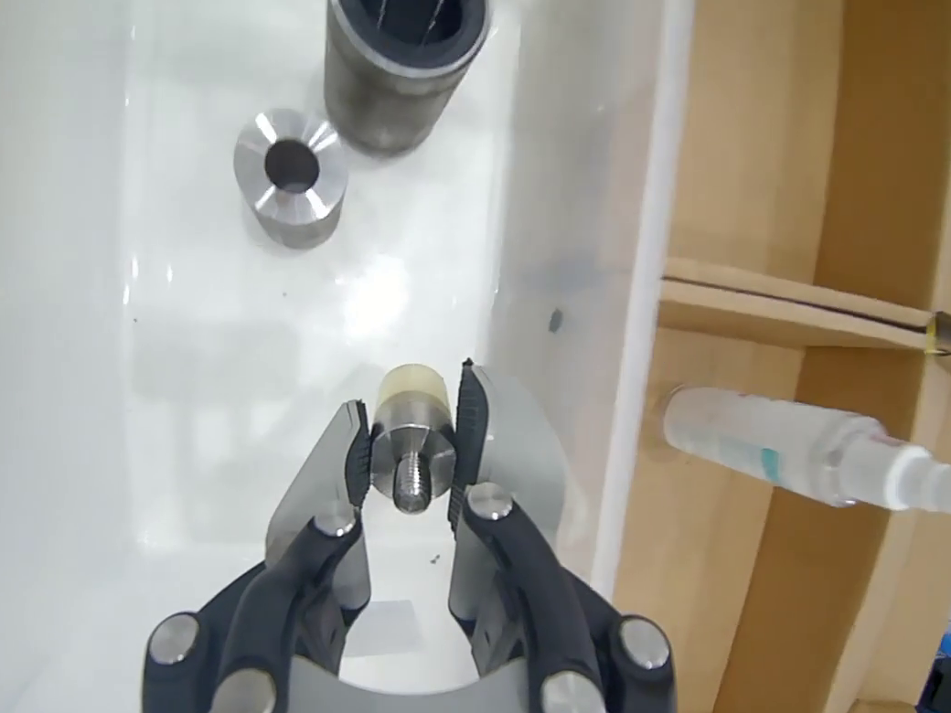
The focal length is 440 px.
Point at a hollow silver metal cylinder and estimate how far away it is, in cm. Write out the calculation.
Location: (291, 157)
Opposite edges: (236, 178), (347, 178)
Size in the image = 347 - 236 = 111 px
Real size: about 3.7 cm
Depth = focal length * real size / size in the image = 440 * 3.7 / 111 = 14.7 cm
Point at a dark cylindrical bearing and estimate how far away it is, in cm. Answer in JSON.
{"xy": [409, 13], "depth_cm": 14.3}
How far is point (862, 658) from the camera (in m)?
0.33
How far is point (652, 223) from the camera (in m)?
0.13
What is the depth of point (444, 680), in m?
0.25
